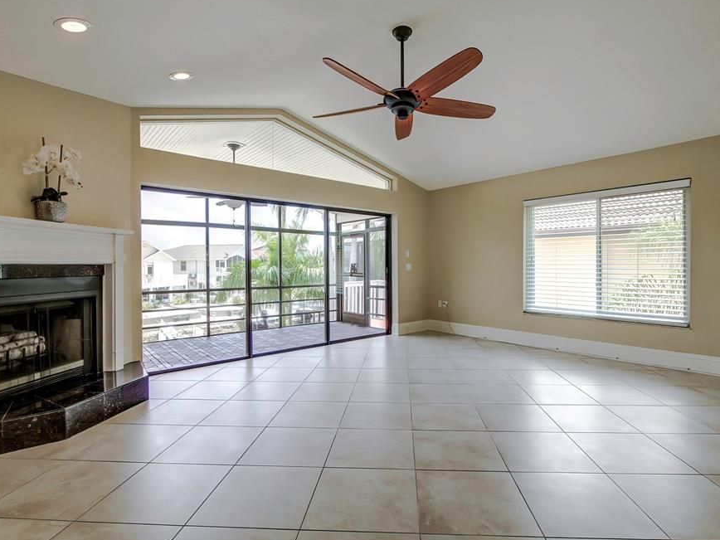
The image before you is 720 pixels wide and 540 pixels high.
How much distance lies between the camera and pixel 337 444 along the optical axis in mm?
2638

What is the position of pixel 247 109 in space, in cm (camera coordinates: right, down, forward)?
(-137, -196, 472)

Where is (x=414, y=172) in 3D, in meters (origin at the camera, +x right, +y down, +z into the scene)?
(0.90, -1.60, 6.36)

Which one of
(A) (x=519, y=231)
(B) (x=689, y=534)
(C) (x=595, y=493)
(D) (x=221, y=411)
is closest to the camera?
(B) (x=689, y=534)

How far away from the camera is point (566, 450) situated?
2.53 metres

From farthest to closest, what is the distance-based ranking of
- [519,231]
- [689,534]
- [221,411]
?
[519,231]
[221,411]
[689,534]

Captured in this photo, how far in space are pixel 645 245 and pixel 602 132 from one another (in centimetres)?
147

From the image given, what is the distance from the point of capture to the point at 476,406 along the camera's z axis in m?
3.33

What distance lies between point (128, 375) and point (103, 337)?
0.44m

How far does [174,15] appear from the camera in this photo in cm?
259

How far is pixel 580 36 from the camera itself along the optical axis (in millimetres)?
3099

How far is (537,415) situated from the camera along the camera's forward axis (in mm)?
3100

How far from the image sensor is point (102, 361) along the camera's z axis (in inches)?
140

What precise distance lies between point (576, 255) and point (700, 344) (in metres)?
1.66

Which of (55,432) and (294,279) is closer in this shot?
(55,432)

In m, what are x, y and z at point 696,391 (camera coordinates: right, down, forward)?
(3.21, 1.16, 3.66)

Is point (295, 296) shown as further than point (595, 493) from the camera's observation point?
Yes

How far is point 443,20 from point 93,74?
115 inches

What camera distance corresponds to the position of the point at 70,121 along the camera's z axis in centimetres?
349

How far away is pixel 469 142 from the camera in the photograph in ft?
16.5

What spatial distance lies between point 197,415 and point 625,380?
13.8ft

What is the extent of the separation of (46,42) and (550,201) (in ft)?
18.6

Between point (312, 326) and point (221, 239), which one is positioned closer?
point (221, 239)
